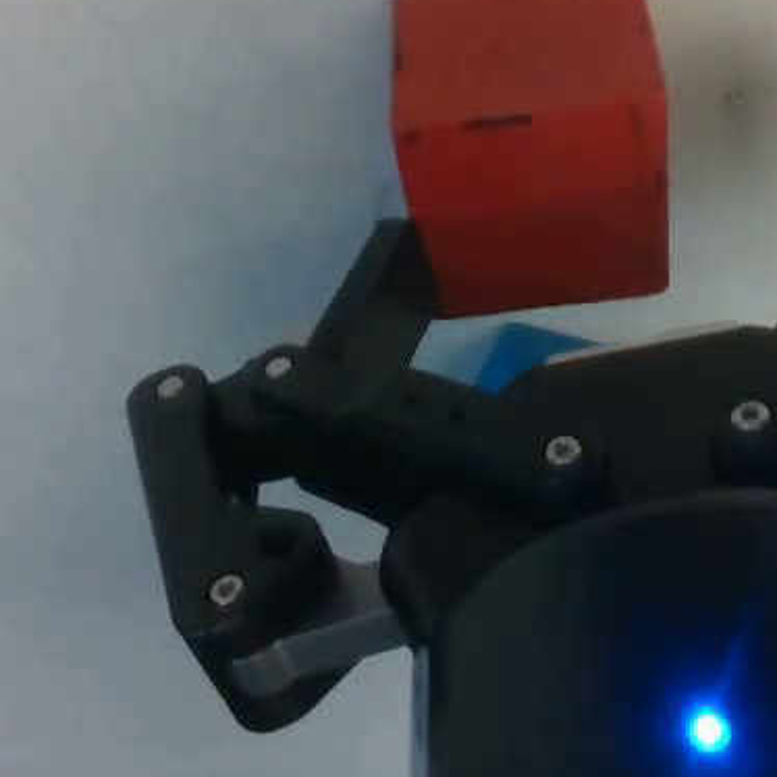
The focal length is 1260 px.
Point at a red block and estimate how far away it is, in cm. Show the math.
Pixel: (532, 134)
Edges: (397, 153), (668, 121)
Size in pixels = √((668 - 397)² + (153 - 121)²) = 273 px
Physical size ≈ 4.6 cm
Depth = focal length · physical size / size in pixels = 1260 · 4.6 / 273 = 21.2 cm
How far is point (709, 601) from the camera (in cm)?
11.1
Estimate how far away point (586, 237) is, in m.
0.228
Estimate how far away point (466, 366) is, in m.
0.340
